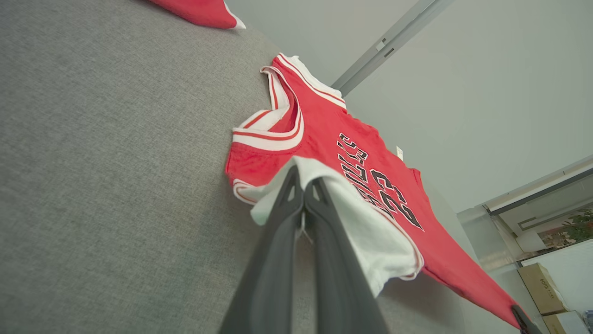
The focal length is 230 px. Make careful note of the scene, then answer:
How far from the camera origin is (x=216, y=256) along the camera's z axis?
15.5 centimetres

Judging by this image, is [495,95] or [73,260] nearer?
[73,260]

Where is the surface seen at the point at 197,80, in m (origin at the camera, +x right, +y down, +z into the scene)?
(-0.095, -0.077, 0.215)

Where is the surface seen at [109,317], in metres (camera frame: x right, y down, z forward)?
(-0.096, 0.081, 0.110)

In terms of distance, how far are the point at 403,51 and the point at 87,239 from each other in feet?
2.391

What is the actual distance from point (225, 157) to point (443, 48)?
68.1cm

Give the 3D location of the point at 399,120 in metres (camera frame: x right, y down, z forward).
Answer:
(0.347, -0.134, 0.756)

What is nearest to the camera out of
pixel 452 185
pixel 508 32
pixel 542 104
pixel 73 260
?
pixel 73 260

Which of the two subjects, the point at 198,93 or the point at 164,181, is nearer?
the point at 164,181

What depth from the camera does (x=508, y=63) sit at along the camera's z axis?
0.605 metres

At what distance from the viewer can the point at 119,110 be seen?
0.153m

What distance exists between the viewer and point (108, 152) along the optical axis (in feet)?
0.454

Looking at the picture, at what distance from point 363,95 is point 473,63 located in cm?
30.9

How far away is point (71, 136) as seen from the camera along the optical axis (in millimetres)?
128

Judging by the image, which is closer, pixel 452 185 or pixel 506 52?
pixel 506 52

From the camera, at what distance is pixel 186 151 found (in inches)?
6.77

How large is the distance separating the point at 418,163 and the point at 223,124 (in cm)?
86.0

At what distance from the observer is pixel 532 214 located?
111.35 inches

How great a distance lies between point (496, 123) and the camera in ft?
2.414

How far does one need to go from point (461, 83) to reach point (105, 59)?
818mm

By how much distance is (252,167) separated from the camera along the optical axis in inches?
7.73

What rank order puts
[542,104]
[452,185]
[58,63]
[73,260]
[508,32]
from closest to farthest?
[73,260] < [58,63] < [508,32] < [542,104] < [452,185]

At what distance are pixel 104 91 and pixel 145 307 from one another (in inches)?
5.62
